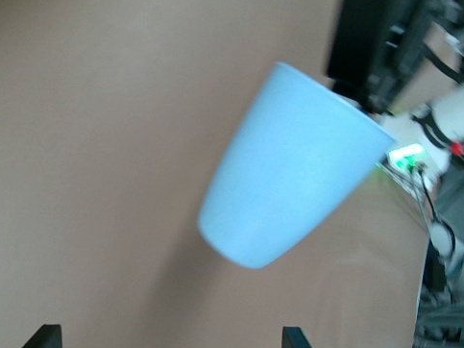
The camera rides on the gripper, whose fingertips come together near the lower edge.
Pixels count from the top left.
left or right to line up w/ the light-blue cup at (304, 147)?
right
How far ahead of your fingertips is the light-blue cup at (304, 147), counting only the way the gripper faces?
approximately 13.9cm
